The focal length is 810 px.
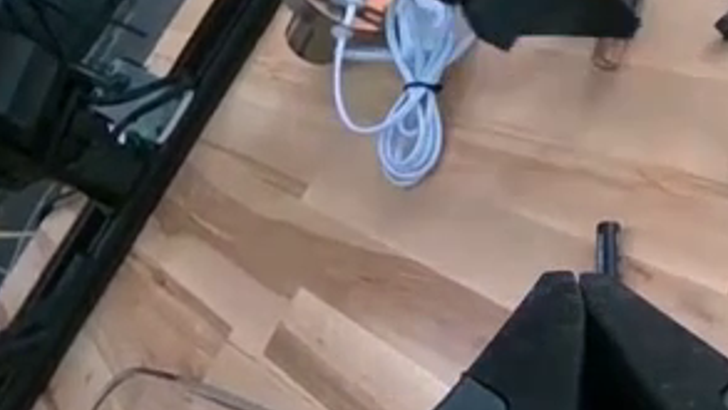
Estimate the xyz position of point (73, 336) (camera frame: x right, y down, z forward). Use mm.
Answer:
(-215, 99, 663)

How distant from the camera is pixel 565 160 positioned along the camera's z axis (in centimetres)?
38.9

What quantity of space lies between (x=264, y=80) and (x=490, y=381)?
582mm

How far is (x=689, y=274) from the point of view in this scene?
0.32 metres

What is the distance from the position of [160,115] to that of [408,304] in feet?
1.14

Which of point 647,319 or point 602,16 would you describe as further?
point 602,16

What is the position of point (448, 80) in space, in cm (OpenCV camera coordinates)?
(5.2, -7.4, 48.0)

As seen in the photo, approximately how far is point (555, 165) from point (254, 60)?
1.114 feet

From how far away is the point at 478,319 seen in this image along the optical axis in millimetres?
387

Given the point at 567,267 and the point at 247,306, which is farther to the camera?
the point at 247,306

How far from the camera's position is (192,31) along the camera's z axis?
2.428 feet

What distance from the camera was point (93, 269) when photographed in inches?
25.89

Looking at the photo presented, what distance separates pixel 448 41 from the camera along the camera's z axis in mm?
466

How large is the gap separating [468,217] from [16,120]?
32.5 centimetres

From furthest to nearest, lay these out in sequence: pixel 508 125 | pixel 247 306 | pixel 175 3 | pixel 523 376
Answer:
pixel 175 3 > pixel 247 306 > pixel 508 125 > pixel 523 376

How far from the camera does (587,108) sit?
1.286 ft

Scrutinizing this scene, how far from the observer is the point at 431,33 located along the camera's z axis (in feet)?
1.53
